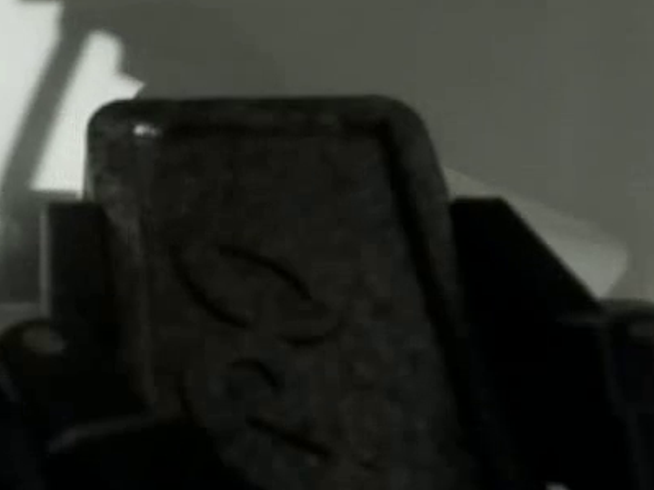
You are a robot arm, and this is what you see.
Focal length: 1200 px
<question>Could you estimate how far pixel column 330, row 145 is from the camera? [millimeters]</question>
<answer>Seen from the camera, pixel column 330, row 145 lies at a depth of 169 mm.</answer>
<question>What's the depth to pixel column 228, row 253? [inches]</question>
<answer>The estimated depth of pixel column 228, row 253 from the camera is 6.2 in.</answer>
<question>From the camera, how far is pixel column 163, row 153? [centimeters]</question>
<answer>Pixel column 163, row 153 lies at roughly 16.2 cm from the camera.</answer>
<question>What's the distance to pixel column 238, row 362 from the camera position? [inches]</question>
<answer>The distance from the camera to pixel column 238, row 362 is 5.9 in.</answer>
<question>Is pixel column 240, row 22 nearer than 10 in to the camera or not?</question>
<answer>Nope.</answer>
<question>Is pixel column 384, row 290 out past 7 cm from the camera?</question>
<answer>Yep.</answer>
